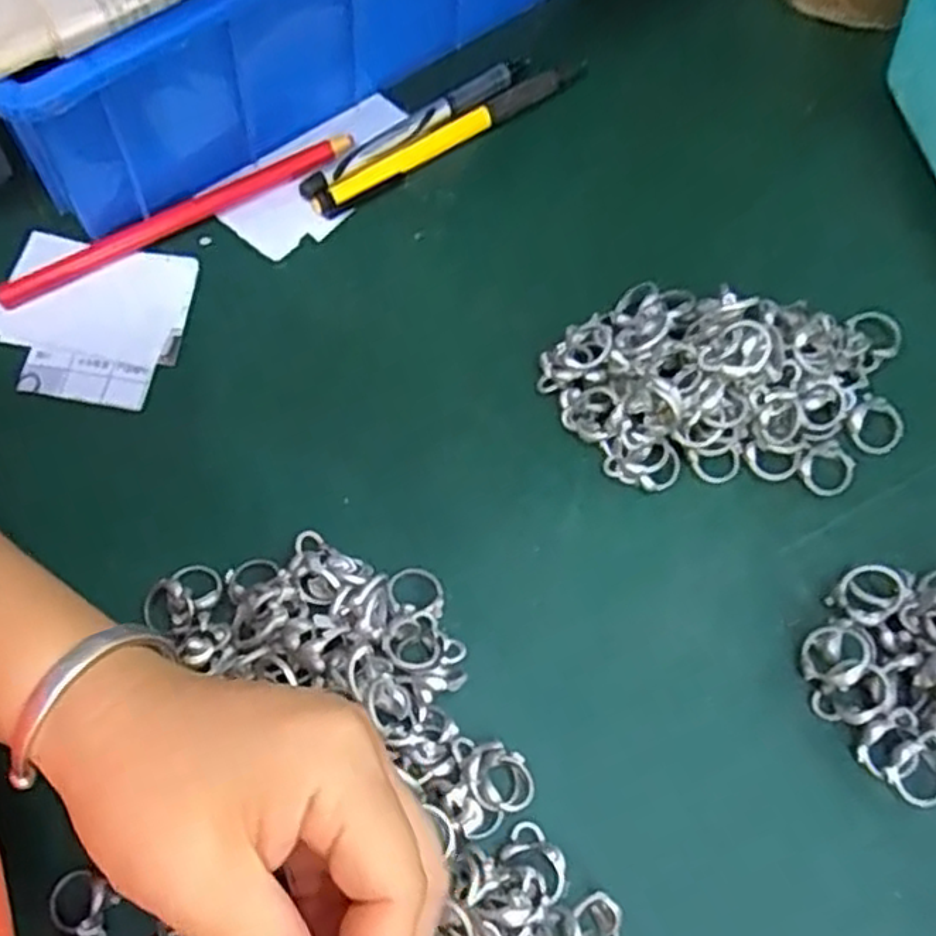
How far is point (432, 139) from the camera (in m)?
0.377
